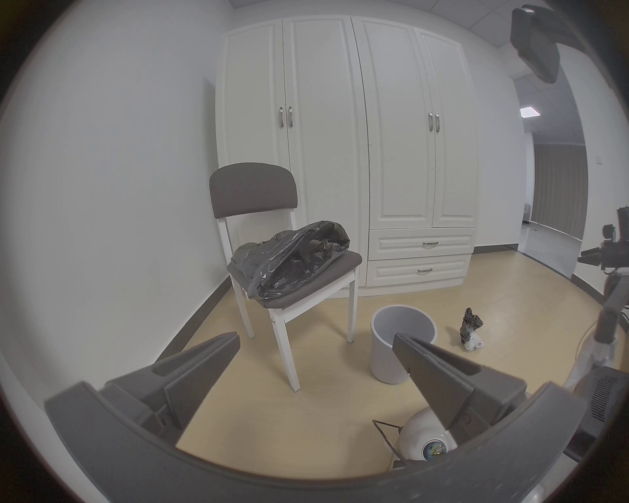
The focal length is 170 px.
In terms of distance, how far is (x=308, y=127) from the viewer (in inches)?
28.31

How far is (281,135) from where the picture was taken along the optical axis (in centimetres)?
73.5

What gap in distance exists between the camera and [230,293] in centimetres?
117.9

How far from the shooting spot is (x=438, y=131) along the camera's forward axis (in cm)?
67.9

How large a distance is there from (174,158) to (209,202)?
0.394 meters

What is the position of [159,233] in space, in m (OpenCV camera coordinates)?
(-0.732, -0.088, 0.630)

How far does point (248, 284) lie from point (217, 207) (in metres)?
0.324

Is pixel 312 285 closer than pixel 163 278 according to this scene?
Yes

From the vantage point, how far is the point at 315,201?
0.854m

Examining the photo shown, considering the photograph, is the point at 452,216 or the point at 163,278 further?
the point at 452,216

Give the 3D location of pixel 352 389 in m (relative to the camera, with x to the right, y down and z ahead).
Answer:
(0.139, 0.505, 0.511)

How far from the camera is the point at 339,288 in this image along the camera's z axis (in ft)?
1.791

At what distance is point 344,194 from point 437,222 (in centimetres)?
58.5

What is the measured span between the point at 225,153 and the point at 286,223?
1.673ft

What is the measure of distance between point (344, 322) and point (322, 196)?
670mm

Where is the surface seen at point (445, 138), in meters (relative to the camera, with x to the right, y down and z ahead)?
(0.738, -0.639, 0.687)

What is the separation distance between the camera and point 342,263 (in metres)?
0.533

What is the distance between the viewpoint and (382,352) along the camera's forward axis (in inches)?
18.52

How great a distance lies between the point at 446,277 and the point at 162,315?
1.675m

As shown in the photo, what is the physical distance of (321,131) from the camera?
726mm

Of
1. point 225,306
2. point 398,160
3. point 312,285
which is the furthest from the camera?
point 225,306

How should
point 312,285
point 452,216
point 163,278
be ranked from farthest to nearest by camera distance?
1. point 452,216
2. point 163,278
3. point 312,285

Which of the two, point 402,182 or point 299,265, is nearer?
point 299,265
